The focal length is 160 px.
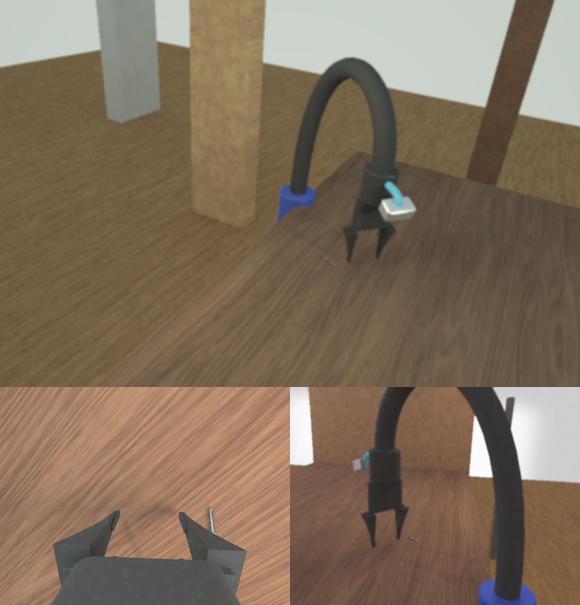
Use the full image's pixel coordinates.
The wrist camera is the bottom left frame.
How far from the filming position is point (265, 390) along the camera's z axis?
0.133 meters

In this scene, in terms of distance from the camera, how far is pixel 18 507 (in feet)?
0.574

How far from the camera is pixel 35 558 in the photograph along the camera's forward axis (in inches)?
7.77

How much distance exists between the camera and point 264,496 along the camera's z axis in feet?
0.536

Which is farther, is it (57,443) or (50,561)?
(50,561)

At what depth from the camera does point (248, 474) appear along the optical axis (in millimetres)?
156

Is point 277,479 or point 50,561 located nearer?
point 277,479

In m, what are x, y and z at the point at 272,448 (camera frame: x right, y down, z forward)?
(0.115, -0.043, 0.148)

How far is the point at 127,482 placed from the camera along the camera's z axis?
0.532ft

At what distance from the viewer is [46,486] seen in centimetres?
16.6

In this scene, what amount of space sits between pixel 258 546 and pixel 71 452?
0.221m

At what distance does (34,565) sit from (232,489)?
24.4 centimetres

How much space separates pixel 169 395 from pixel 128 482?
8.3 cm

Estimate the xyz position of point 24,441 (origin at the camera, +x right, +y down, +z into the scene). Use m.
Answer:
(-0.112, -0.051, 0.152)

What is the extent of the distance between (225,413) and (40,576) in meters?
0.272

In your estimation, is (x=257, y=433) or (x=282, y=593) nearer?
(x=257, y=433)

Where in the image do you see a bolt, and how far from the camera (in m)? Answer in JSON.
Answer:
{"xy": [212, 521], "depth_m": 0.169}

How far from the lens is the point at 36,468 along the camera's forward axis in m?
0.160
